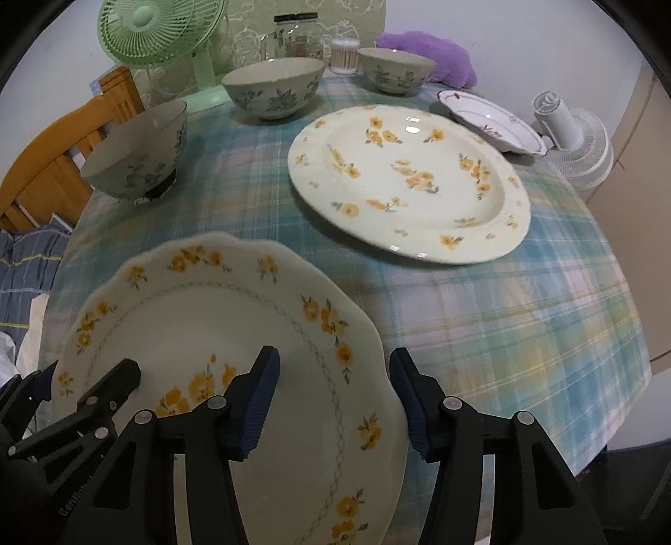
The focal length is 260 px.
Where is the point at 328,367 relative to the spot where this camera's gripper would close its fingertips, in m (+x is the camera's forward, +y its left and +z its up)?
(-0.016, 0.003, 0.000)

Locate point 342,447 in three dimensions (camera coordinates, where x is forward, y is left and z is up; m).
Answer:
(0.096, -0.004, -0.068)

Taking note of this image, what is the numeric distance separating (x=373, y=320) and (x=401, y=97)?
14.32 inches

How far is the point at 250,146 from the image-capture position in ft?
0.776

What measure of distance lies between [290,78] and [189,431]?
28.3 centimetres

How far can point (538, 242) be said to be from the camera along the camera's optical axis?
0.185m

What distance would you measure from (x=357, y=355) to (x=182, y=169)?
10.39 inches

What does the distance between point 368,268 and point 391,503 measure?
135 mm

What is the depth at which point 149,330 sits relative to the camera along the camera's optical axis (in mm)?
130

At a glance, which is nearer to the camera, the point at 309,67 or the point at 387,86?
the point at 309,67

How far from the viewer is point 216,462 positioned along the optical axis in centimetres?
4.9

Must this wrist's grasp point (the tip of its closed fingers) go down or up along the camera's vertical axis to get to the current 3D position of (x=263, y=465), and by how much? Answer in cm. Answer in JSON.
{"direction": "down", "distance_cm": 4.9}

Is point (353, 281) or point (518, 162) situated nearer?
point (353, 281)

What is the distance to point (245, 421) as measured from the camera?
0.068 metres

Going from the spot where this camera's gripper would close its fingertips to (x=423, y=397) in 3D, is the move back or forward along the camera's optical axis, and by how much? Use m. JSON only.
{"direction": "back", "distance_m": 0.052}

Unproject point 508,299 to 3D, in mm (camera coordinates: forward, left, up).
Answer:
(159, -129, -9)

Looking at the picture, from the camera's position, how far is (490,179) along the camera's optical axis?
0.187 meters

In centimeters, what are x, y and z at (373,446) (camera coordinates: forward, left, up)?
(8.5, -1.5, -6.1)

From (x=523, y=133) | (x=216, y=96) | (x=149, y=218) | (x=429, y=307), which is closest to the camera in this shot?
(x=429, y=307)

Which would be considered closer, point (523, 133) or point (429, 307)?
point (429, 307)

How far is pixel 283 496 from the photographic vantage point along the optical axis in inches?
3.53

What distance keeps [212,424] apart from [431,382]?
0.247 feet

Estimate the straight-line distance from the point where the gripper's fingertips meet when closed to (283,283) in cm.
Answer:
4.7

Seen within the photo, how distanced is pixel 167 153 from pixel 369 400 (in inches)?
9.32

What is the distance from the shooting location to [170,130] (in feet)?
0.505

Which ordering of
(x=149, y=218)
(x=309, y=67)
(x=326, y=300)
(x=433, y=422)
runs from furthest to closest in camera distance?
1. (x=309, y=67)
2. (x=149, y=218)
3. (x=326, y=300)
4. (x=433, y=422)

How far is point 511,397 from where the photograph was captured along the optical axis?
127 millimetres
